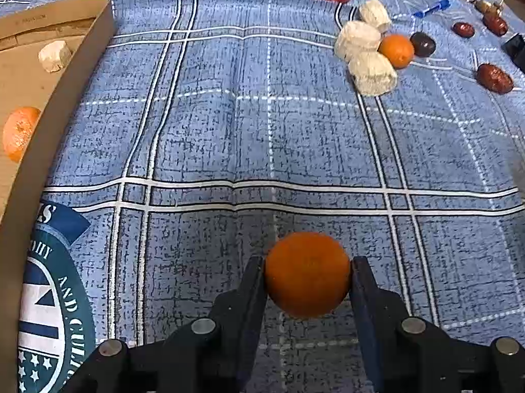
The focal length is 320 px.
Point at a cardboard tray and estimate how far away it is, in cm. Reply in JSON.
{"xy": [54, 125], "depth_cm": 14.7}
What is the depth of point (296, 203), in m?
0.173
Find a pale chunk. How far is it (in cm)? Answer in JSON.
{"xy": [54, 56], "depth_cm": 17.7}
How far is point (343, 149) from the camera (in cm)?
20.0
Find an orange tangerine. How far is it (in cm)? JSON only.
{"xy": [308, 274], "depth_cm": 10.4}
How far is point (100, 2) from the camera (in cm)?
19.4
